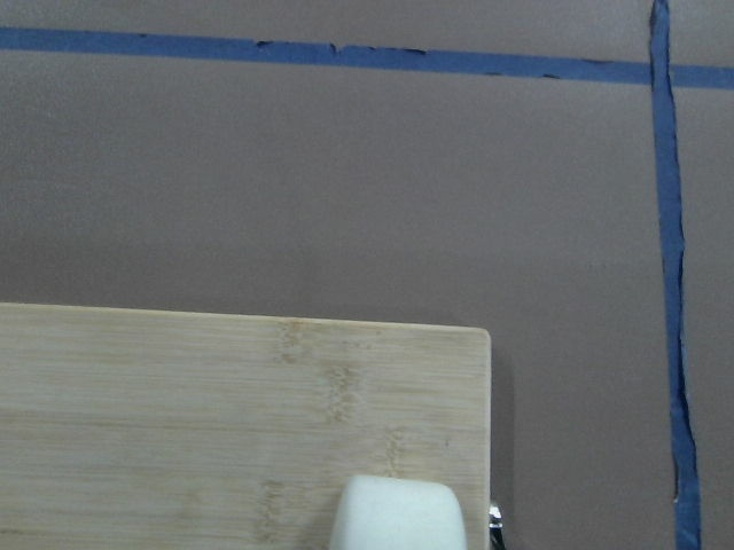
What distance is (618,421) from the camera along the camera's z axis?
0.198 m

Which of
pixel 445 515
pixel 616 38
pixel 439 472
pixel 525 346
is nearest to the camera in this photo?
pixel 445 515

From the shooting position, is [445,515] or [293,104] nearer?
[445,515]

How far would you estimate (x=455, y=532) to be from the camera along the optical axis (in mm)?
144

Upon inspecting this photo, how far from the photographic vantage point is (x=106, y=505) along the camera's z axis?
171 mm

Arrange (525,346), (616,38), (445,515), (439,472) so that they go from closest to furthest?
(445,515)
(439,472)
(525,346)
(616,38)

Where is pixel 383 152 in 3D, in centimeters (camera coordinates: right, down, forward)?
(0.6, -5.0, 21.2)

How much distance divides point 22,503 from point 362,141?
0.172 meters

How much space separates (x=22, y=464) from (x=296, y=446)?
0.089 metres

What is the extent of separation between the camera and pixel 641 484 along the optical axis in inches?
7.64

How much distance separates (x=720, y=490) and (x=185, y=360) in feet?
0.651

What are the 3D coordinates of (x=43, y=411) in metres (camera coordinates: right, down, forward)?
(-0.107, 0.044, 0.175)

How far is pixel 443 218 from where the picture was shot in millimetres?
208

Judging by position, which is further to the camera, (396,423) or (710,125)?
(710,125)

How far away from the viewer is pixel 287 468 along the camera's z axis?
0.573ft

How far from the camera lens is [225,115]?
212 mm

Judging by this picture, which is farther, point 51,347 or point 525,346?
point 525,346

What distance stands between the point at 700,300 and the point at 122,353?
21.4cm

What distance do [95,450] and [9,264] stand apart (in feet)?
0.262

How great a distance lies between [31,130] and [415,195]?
0.152 m

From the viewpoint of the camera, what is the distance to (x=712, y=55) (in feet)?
0.738

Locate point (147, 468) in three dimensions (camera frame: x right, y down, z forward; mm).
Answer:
(-71, 62, 173)

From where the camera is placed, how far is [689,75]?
0.223 meters
